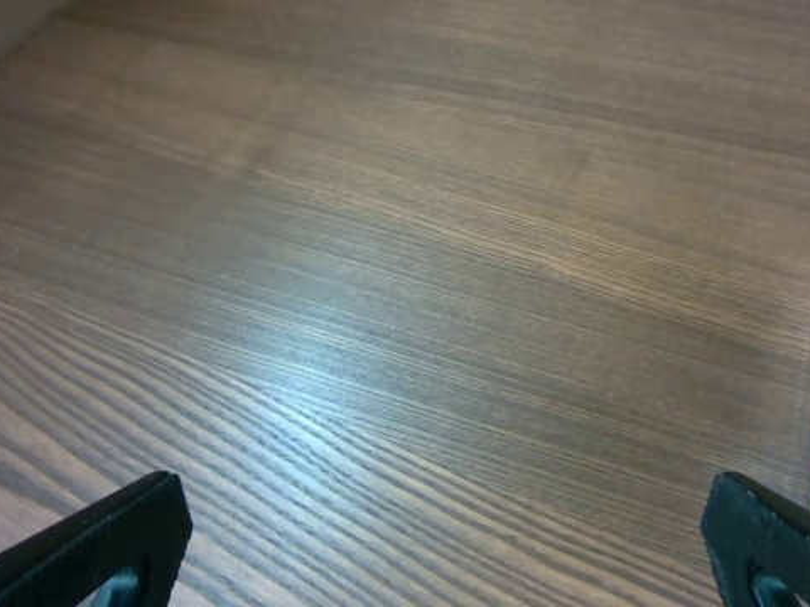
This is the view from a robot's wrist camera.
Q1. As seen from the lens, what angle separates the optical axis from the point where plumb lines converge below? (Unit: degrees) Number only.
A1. 31

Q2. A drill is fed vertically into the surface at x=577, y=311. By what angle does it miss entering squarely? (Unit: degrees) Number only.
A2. 0

